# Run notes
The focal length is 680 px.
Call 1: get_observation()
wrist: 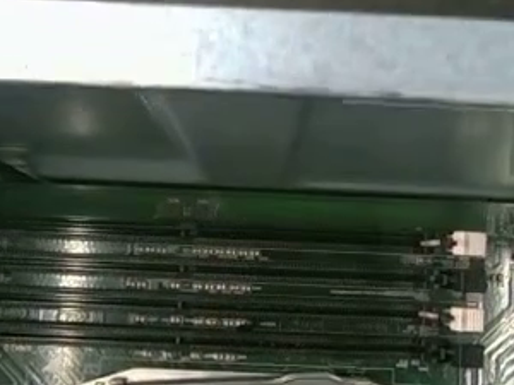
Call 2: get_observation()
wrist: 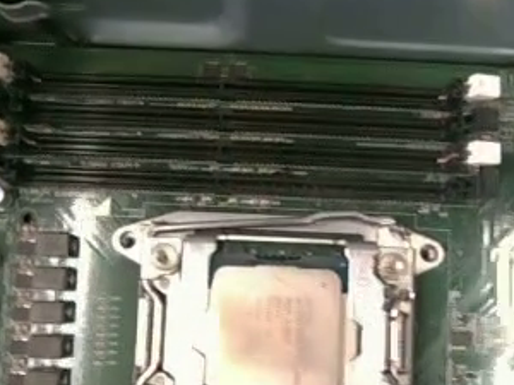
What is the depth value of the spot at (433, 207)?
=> 215 millimetres
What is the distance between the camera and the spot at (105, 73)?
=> 221 millimetres
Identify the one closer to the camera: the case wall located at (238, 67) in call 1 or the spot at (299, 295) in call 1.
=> The case wall located at (238, 67) in call 1
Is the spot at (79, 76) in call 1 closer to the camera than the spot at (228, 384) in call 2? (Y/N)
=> Y
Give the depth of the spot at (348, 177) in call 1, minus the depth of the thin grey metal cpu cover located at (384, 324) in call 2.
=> -30 millimetres
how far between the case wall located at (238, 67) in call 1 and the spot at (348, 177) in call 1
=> 122 millimetres
